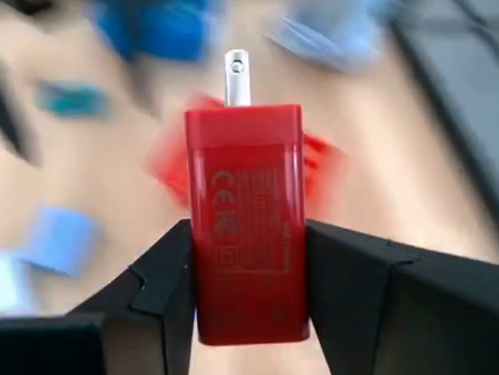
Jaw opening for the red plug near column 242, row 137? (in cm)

Maybe 2.7 centimeters.

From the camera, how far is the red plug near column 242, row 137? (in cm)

Around 9.2 centimeters.

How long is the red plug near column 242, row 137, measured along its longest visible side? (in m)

Somewhere around 0.078 meters.

